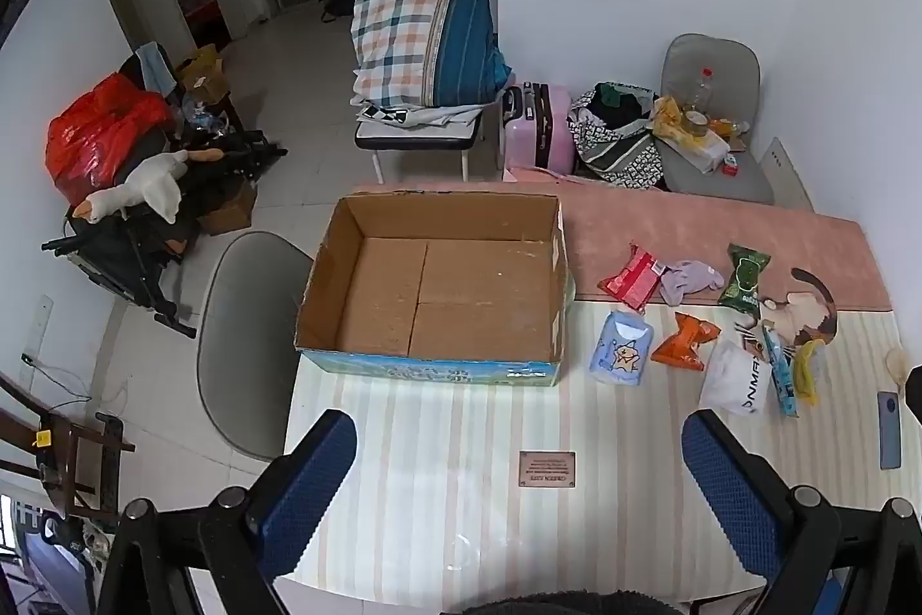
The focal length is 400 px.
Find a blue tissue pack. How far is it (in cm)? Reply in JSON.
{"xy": [622, 349], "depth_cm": 50.4}
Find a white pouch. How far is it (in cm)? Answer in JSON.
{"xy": [738, 377], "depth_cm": 45.7}
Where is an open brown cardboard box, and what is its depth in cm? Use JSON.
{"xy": [439, 290], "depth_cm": 56.2}
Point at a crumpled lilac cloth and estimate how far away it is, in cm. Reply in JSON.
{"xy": [690, 280], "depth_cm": 55.0}
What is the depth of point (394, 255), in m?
0.587
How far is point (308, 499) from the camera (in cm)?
7.8
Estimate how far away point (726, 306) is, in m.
0.562
